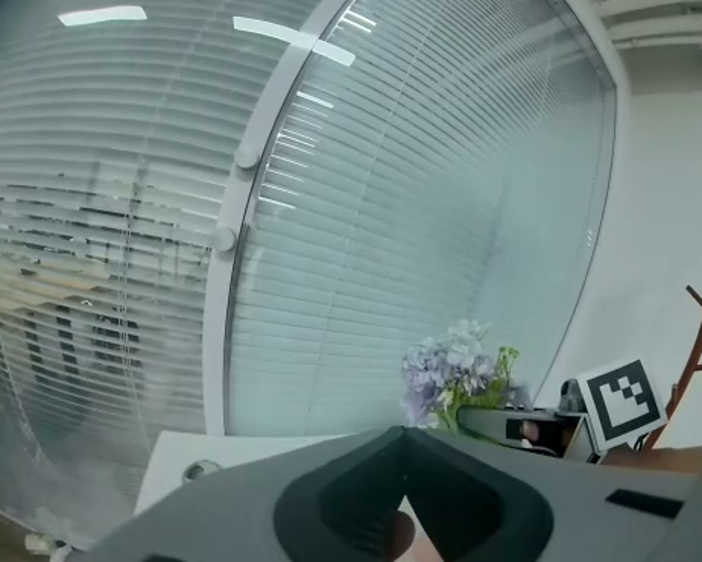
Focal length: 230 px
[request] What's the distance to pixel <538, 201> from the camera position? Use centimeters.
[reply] 47.2 centimeters or so.
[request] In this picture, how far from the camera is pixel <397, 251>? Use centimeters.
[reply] Roughly 39.5 centimeters from the viewpoint.
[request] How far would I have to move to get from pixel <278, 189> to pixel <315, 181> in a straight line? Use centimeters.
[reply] Best guess: 5.3 centimeters.
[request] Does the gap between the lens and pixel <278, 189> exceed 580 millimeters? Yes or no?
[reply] No
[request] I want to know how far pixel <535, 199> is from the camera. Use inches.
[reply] About 18.4 inches.
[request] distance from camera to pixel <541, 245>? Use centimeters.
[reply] I'd say 50.5 centimeters.
